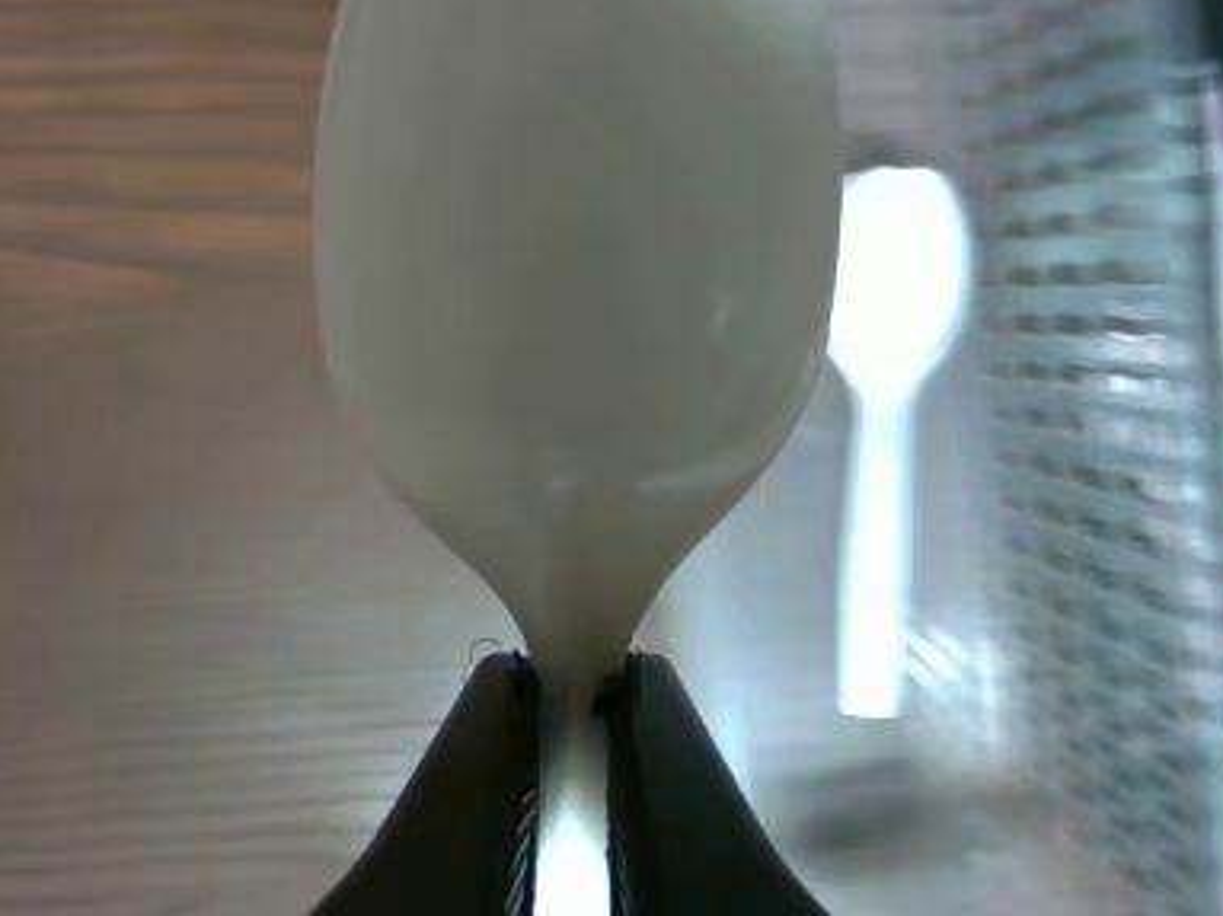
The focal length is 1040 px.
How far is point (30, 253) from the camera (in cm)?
29.9
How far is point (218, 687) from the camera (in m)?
0.309
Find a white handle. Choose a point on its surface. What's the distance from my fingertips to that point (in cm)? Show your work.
Where the fingertips would meet: pixel (549, 711), depth ≈ 9.5 cm
White handle: pixel (876, 582), depth ≈ 32.7 cm
Forward = object depth - fingertip depth = 32.7 - 9.5 = 23.2 cm
Right of the fingertips ≈ 10.1 cm
Down from the fingertips ≈ 4.1 cm
Total distance = sqrt(forward^2 + right^2 + down^2) = sqrt(23.2^2 + 10.1^2 + 4.1^2) = 25.6 cm
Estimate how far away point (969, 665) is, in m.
0.331
